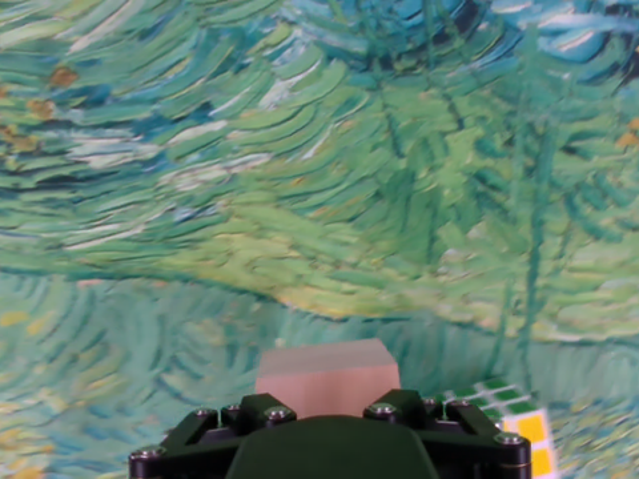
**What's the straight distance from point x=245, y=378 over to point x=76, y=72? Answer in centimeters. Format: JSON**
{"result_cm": 19.4}

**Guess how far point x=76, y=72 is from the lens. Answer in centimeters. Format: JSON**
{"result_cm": 33.1}

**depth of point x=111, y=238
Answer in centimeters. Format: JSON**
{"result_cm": 34.0}

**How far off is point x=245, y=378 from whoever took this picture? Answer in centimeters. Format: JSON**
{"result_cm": 35.2}

